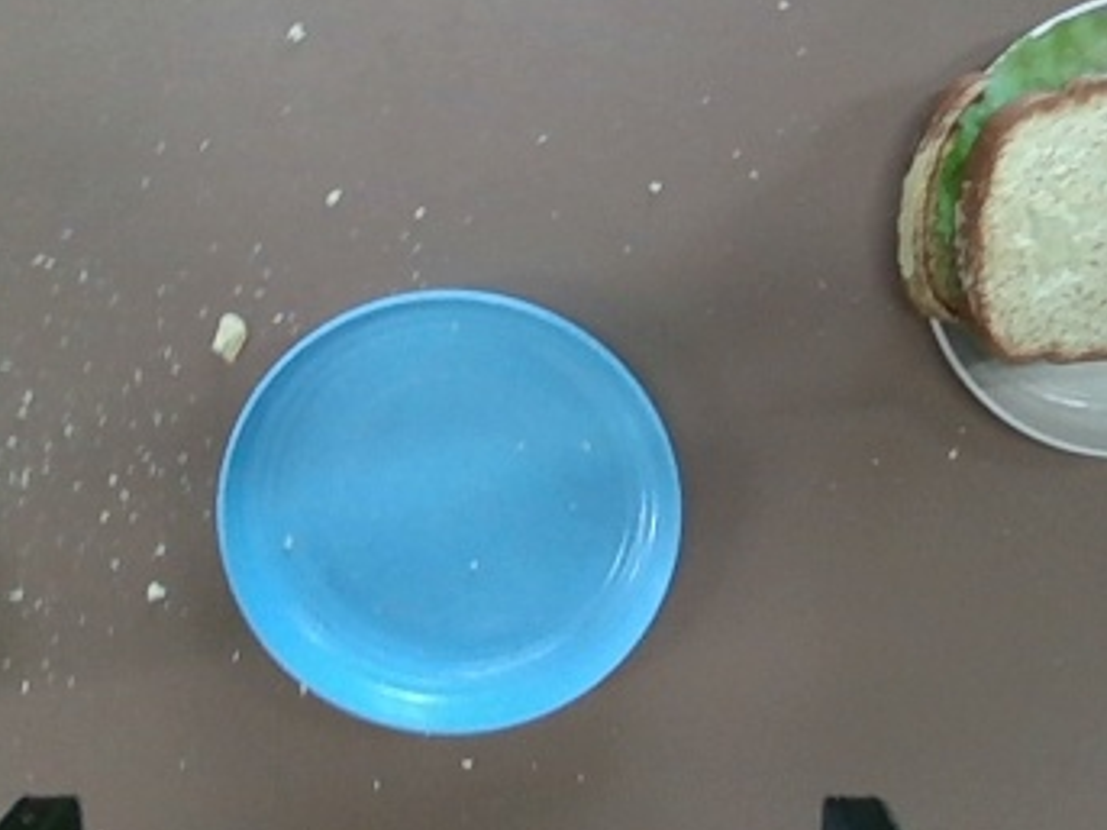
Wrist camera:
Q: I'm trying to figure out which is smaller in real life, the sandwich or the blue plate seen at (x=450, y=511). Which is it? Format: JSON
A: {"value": "sandwich"}
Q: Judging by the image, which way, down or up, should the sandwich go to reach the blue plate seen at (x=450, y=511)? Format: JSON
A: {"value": "down"}
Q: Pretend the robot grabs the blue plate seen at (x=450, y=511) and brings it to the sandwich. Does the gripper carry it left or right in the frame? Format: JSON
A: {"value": "right"}
